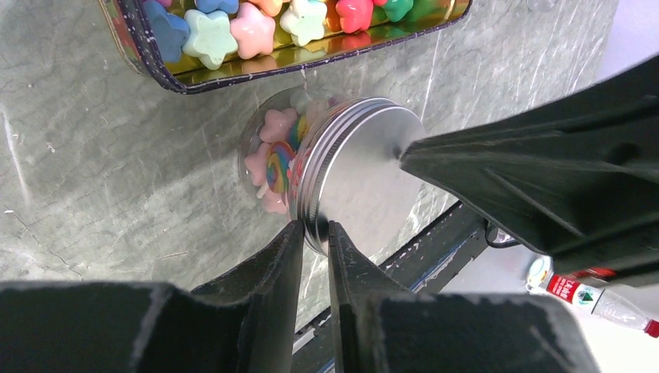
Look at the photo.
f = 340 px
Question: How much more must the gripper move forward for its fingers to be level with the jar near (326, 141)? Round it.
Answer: Something like 1 inch.

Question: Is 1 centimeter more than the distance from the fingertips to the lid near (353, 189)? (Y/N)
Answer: N

